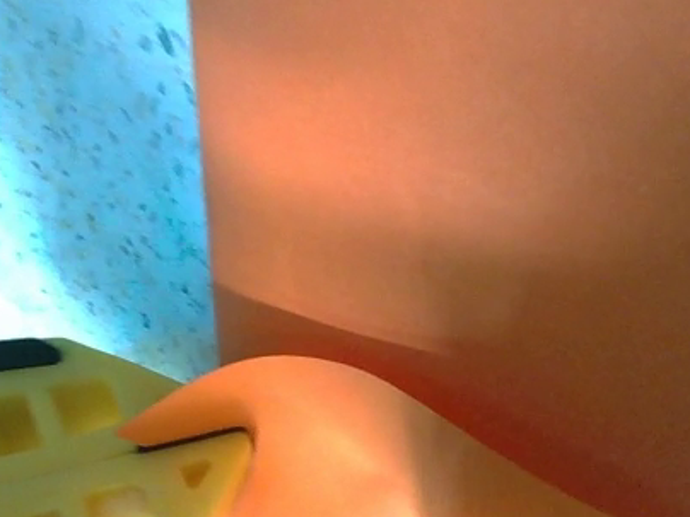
depth to the surface at x=87, y=512: 0.100 m.
point-to-point distance the surface at x=52, y=446–the surface at x=87, y=512: 0.012 m.
nearer the camera, the surface at x=554, y=103 or the surface at x=52, y=446: The surface at x=554, y=103.
depth of the surface at x=444, y=140: 0.083 m.
d(the surface at x=57, y=430, the surface at x=444, y=140): 0.076 m.
depth margin the surface at x=57, y=430 over the surface at x=573, y=116: 0.036 m.
the surface at x=268, y=226 camera depth: 0.110 m.
